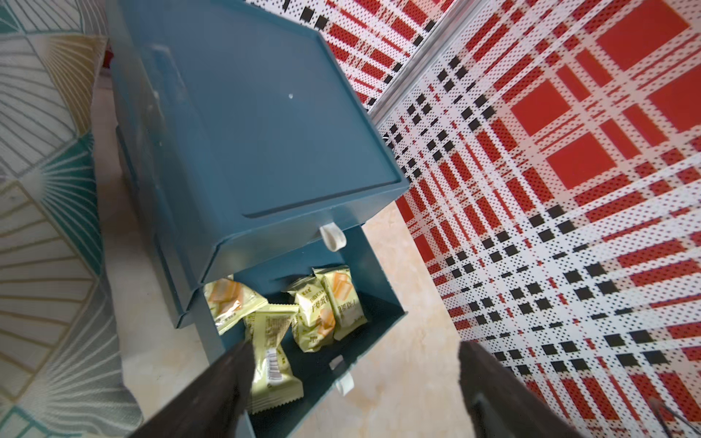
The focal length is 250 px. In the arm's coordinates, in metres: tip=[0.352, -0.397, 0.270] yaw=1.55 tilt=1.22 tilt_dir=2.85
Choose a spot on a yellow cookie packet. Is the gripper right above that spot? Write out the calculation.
Yellow cookie packet: pixel (334, 277)
Where the gripper would land: (311, 368)
Gap right in the image ≈ 0.085 m
Gap up in the image ≈ 0.113 m
Image right, in the arm's axes = (cos(yaw), sin(yaw)) = (cos(1.55), sin(1.55)) = (0.021, 1.000)
Image up, in the arm's axes = (-sin(yaw), cos(yaw)) = (-1.000, 0.021)
Move = gap right × image right + gap up × image up = 0.085 × (0.021, 1.000) + 0.113 × (-1.000, 0.021) = (-0.111, 0.087) m
Goal = tip + move = (0.352, -0.397) + (-0.111, 0.087) = (0.241, -0.310) m
Length of the move = √((-0.111)² + 0.087²) = 0.141 m
Lined up (within 0.02 m)? 0.141 ≥ 0.02, so no
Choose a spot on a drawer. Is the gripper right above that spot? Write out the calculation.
Drawer: pixel (274, 274)
Where the gripper would land: (311, 368)
Gap right in the image ≈ 0.015 m (measured in the arm's xy plane; from this camera angle, the point appears left of the landing spot)
Gap up in the image ≈ 0.104 m
Image right, in the arm's axes = (cos(yaw), sin(yaw)) = (cos(1.55), sin(1.55)) = (0.021, 1.000)
Image up, in the arm's axes = (-sin(yaw), cos(yaw)) = (-1.000, 0.021)
Move = gap right × image right + gap up × image up = 0.015 × (0.021, 1.000) + 0.104 × (-1.000, 0.021) = (-0.104, 0.017) m
Goal = tip + move = (0.352, -0.397) + (-0.104, 0.017) = (0.248, -0.380) m
Length of the move = √((-0.104)² + 0.017²) = 0.105 m
Lined up (within 0.02 m)? 0.105 ≥ 0.02, so no
